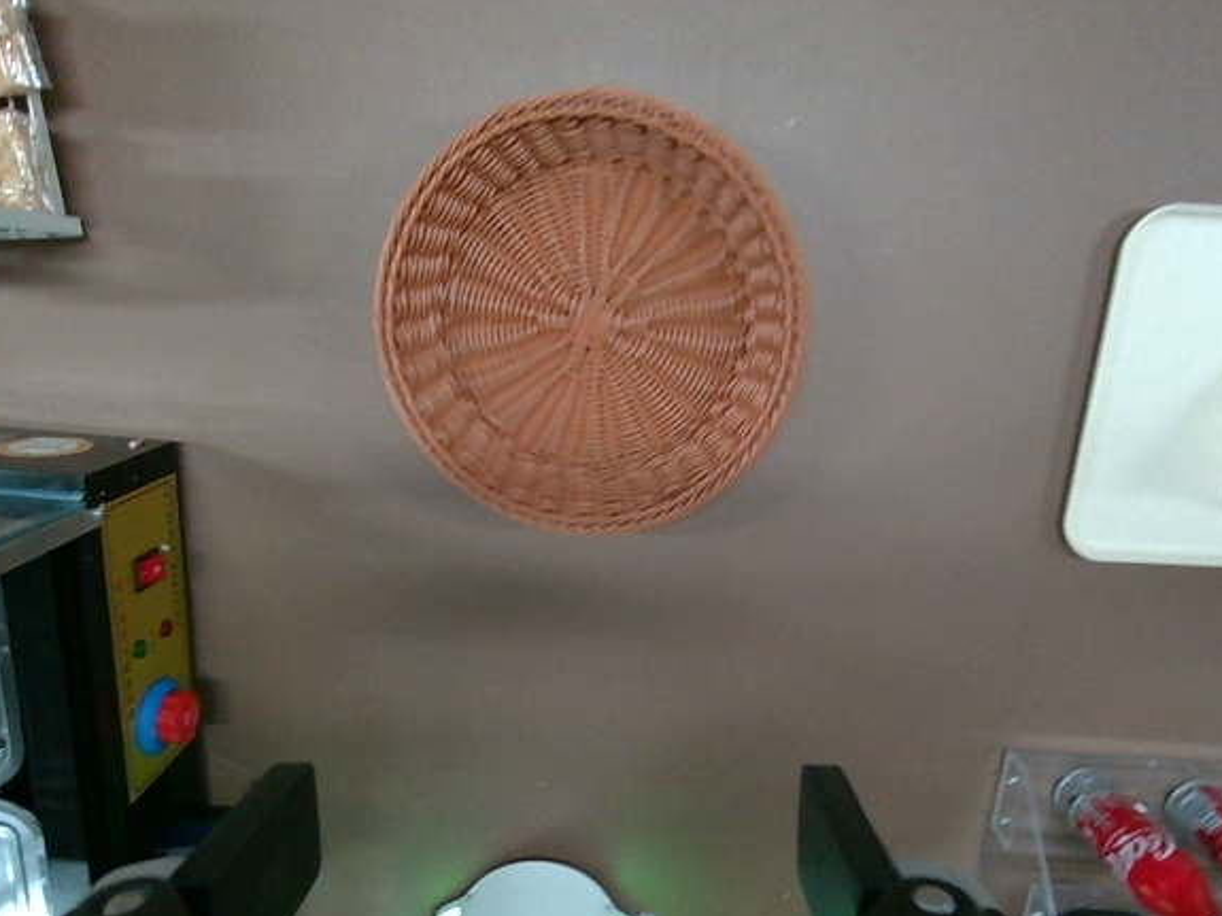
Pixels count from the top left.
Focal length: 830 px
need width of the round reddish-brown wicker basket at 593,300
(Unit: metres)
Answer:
0.287 m.
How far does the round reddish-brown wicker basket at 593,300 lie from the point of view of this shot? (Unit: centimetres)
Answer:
59.1 cm.
